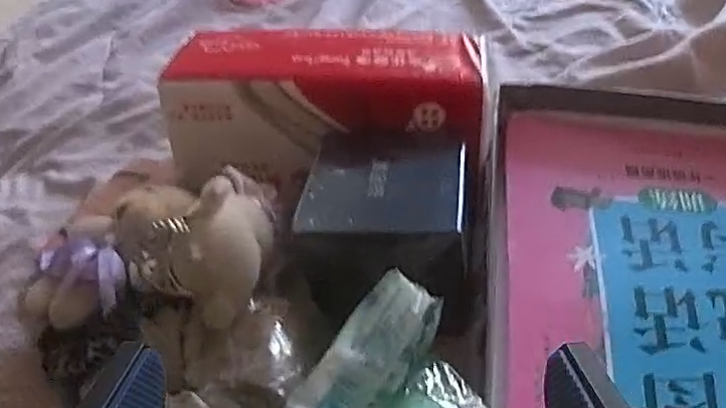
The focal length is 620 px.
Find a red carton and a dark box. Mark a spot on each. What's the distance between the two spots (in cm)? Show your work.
Red carton: at (251, 99), depth ≈ 32.0 cm
Dark box: at (385, 199), depth ≈ 27.6 cm
Offset in the image plane ≈ 8.5 cm
Depth offset = 32.0 − 27.6 = 4.4 cm
Total distance = √(offset in the image plane² + depth offset²) = √(8.5² + 4.4²) = 9.6 cm
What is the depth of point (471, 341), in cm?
28.4
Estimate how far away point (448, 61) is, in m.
0.32
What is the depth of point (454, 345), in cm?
28.6
